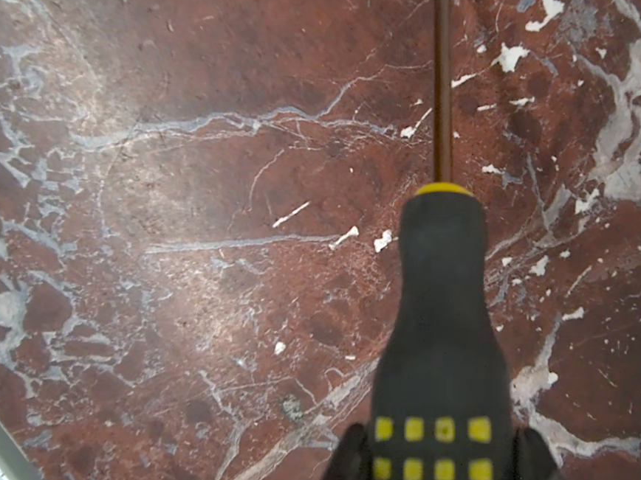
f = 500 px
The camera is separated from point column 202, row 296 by 20.3cm.
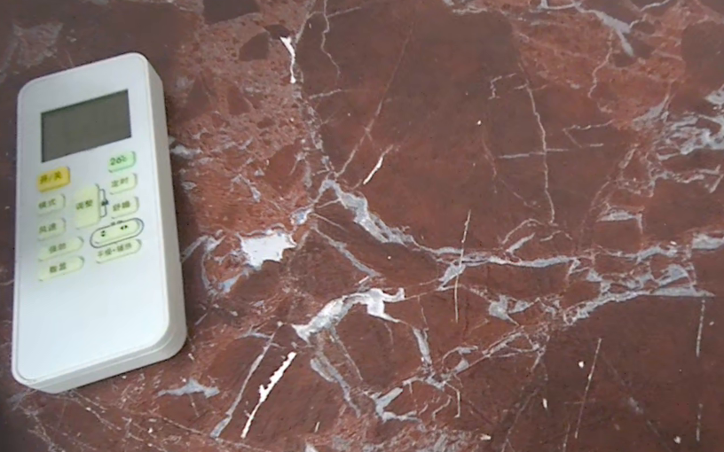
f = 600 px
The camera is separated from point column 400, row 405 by 21.2cm.
